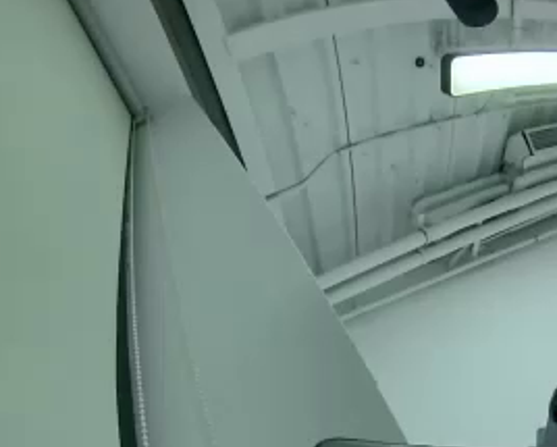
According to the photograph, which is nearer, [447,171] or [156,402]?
[156,402]

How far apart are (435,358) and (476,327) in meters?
0.383

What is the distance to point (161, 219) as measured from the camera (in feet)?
1.766

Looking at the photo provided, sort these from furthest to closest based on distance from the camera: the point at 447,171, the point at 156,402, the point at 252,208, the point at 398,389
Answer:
the point at 447,171
the point at 398,389
the point at 252,208
the point at 156,402

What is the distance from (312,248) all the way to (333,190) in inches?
17.25

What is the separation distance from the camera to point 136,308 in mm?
386

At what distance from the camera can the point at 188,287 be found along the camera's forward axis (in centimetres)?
39.2

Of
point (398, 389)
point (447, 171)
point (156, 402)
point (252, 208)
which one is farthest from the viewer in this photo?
point (447, 171)

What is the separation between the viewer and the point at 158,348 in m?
0.327

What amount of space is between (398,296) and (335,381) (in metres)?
1.993

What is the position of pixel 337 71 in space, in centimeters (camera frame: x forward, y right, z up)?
(159.1, 28.2, 75.2)

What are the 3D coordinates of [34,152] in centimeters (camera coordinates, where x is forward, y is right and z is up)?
(31.1, -26.1, 9.7)

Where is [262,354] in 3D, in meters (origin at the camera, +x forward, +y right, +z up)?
(0.289, -0.015, -0.127)

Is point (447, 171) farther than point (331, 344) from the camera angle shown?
Yes

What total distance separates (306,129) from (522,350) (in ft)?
6.166

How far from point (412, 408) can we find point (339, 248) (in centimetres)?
119.7

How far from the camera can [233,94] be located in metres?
1.281

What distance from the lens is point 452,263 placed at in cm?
214.1

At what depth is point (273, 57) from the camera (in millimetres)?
1465

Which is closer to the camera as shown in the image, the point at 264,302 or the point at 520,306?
the point at 264,302

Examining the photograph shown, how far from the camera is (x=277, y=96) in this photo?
156.7cm

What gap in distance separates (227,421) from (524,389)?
2.123 m

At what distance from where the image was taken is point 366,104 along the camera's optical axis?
173.4 centimetres
